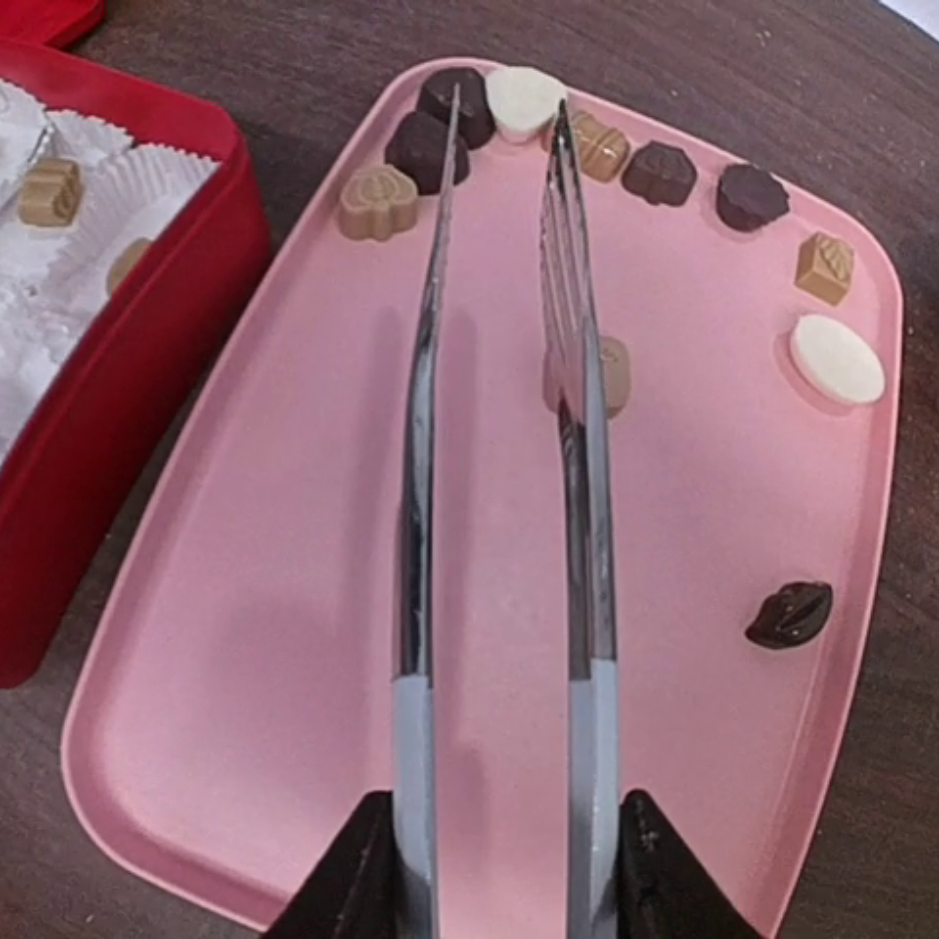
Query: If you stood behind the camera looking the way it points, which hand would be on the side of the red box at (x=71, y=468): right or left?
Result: left
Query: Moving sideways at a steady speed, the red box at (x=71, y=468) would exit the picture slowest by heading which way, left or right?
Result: right
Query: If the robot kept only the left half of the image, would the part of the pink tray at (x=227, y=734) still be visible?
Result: yes
